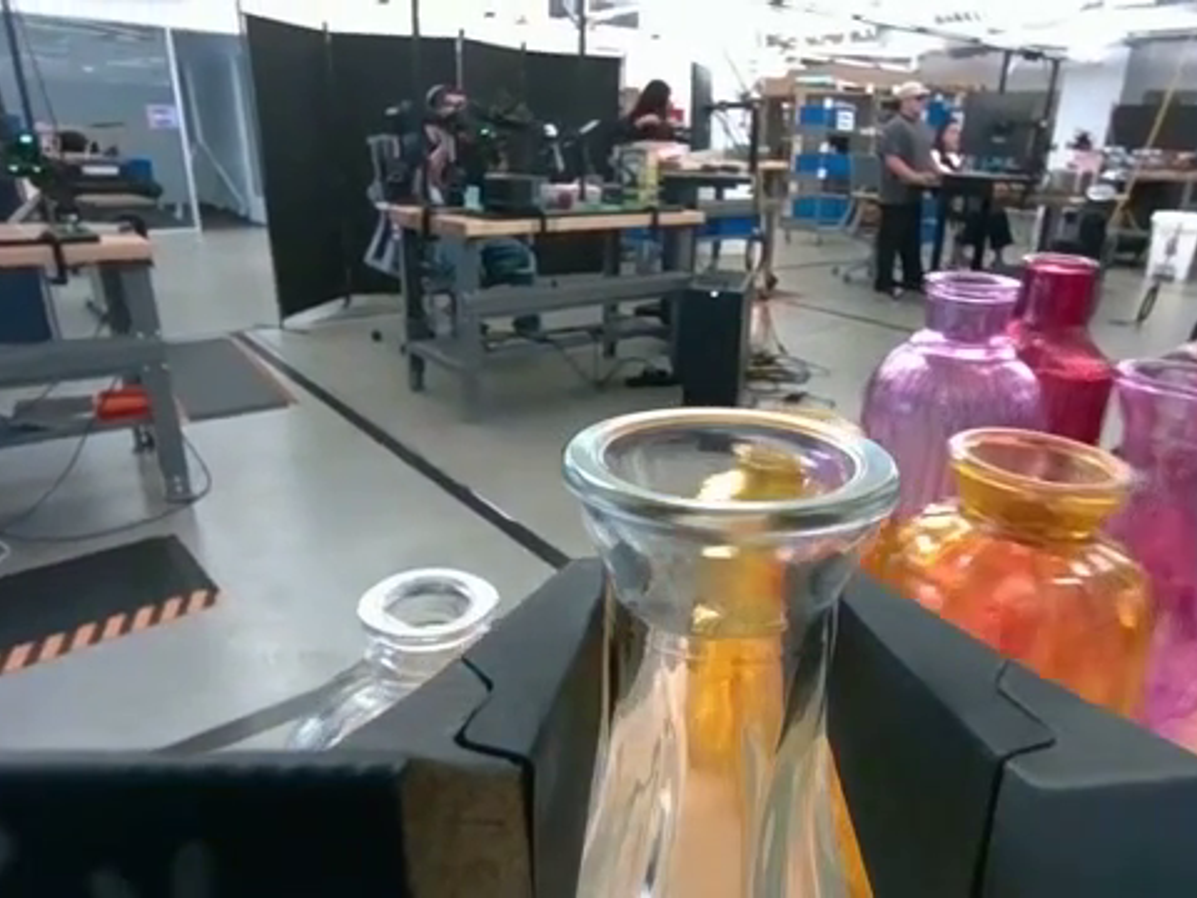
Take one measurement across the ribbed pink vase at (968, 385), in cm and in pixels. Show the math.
True size ≈ 5.5 cm
Opposite edges: (864, 406), (1031, 373)
Apparent size = √((1031 − 864)² + (406 − 373)²) = 170 px
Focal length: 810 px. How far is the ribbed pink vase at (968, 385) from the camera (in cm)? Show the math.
Depth = focal length × true size ÷ apparent size = 810 × 5.5 ÷ 170 = 26.2 cm
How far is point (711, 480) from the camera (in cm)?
10.3
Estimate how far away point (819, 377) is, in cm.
398.3
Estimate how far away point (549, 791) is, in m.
0.068
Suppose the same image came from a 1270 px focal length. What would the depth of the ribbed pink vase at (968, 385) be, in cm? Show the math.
Depth = focal length × true size ÷ apparent size = 1270 × 5.5 ÷ 170 = 41.1 cm
